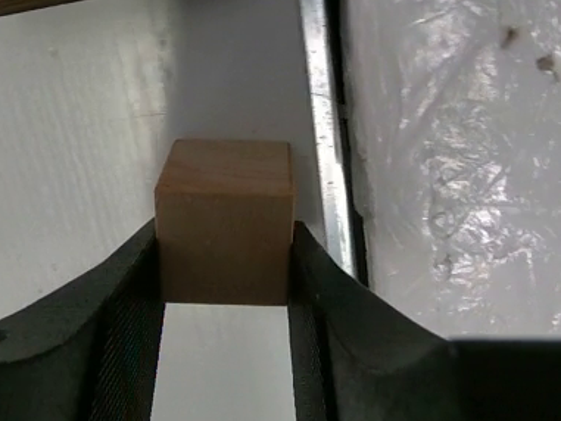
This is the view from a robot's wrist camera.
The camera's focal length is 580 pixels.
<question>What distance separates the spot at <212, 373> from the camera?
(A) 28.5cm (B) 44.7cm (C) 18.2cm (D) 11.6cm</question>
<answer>C</answer>
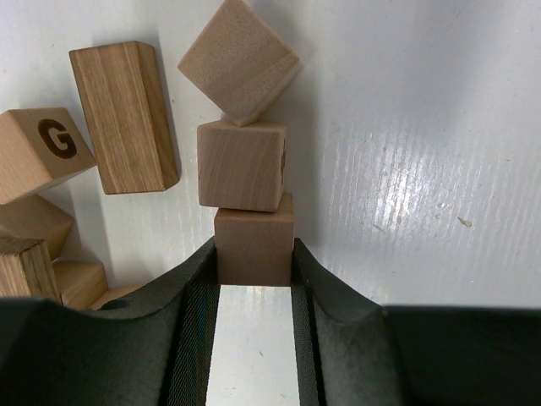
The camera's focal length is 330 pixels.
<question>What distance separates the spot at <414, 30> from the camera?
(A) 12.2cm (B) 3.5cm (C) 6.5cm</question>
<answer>A</answer>
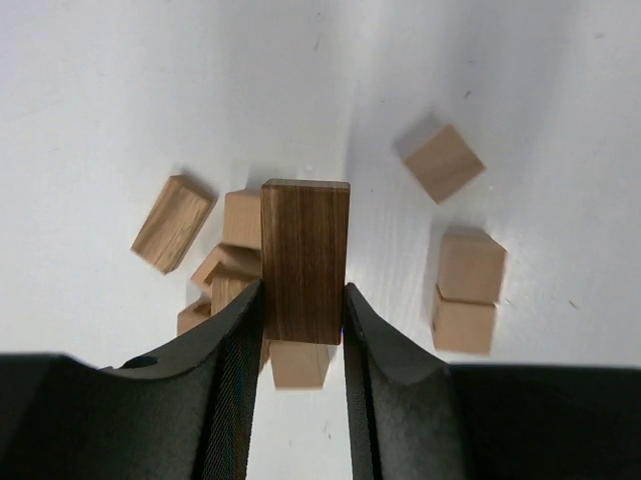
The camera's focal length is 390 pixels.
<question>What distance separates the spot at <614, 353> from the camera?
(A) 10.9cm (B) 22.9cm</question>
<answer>B</answer>
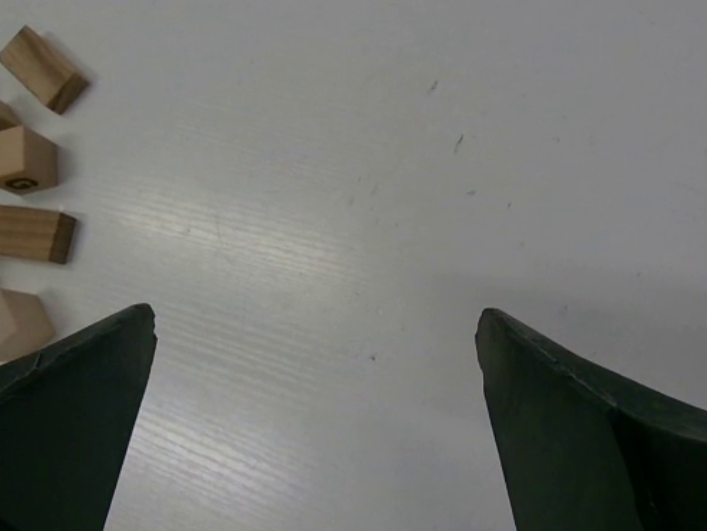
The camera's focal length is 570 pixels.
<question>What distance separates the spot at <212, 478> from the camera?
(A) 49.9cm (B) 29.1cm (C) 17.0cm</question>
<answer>B</answer>
